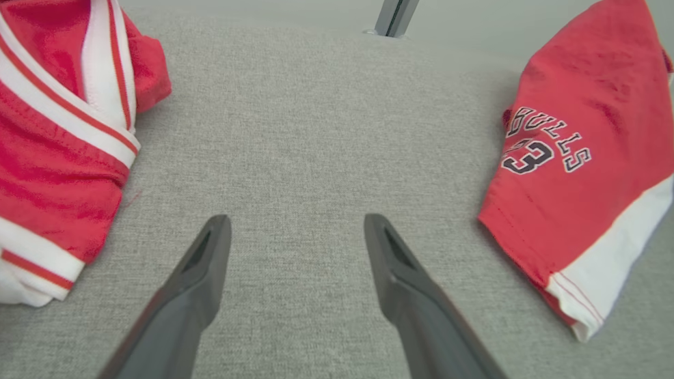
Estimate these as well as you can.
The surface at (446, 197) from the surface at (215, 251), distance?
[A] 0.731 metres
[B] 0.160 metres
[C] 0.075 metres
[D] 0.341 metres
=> [B]
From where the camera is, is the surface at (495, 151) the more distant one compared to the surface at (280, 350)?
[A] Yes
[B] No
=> [A]
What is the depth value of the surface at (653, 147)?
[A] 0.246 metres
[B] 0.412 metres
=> [A]
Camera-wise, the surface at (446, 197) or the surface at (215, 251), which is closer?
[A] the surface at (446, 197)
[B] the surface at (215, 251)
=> [B]
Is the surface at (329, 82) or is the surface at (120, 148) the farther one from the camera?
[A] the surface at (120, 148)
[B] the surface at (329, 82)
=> [B]
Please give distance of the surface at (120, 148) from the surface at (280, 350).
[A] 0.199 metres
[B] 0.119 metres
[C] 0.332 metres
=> [B]
